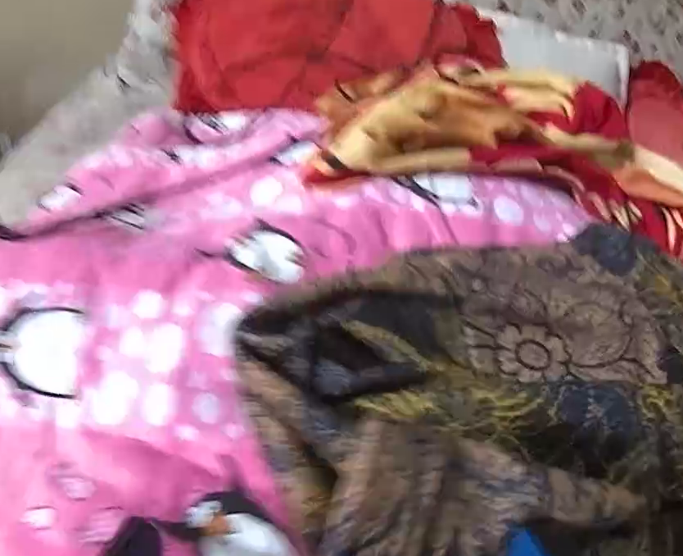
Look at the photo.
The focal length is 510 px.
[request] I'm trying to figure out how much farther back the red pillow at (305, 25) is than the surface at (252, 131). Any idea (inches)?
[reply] 3.7 inches
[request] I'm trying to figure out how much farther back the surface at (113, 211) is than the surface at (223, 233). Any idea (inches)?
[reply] 1.7 inches
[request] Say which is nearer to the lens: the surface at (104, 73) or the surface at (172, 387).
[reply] the surface at (172, 387)
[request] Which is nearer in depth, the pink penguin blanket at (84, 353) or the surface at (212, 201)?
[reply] the pink penguin blanket at (84, 353)
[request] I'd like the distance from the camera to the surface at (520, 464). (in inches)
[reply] 6.1 inches
